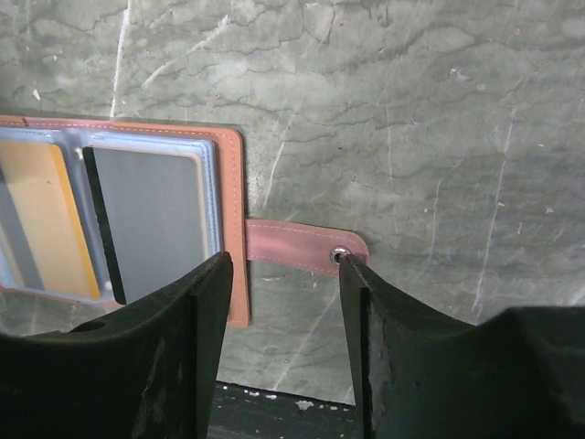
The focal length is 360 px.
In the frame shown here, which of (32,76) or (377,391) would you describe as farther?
(32,76)

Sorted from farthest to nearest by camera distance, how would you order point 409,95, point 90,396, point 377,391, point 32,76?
1. point 32,76
2. point 409,95
3. point 377,391
4. point 90,396

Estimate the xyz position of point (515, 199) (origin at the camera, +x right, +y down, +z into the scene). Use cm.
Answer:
(8.5, -0.7, 14.0)

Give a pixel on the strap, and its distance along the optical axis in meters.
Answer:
(292, 245), 0.167 meters

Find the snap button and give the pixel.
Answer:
(340,254)

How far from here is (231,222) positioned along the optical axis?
16.5cm

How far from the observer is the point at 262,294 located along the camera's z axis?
18.3cm

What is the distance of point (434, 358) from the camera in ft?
0.153

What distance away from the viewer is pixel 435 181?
143 mm

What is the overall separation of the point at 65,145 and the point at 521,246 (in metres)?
0.200

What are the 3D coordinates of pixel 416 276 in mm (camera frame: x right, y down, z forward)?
(53, 27, 162)

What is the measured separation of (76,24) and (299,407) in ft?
0.730

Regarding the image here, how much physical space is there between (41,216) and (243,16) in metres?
0.136

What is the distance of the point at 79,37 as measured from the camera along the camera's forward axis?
0.145 meters

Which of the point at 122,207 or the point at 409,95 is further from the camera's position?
the point at 122,207

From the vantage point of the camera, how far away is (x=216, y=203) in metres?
0.158

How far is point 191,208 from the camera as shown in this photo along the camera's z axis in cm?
15.6

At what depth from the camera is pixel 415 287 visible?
165 mm

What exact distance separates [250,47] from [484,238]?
0.121m
